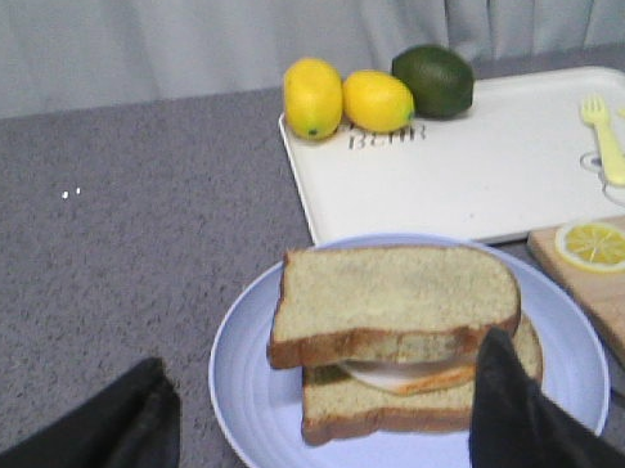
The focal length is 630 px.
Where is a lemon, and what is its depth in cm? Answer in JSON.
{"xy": [378, 102], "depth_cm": 59.5}
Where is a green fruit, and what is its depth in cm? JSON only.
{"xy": [437, 76], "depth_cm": 60.6}
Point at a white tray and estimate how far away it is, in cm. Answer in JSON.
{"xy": [498, 172], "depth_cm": 56.1}
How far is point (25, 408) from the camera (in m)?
0.39
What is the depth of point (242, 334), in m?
0.40
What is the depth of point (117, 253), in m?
0.50
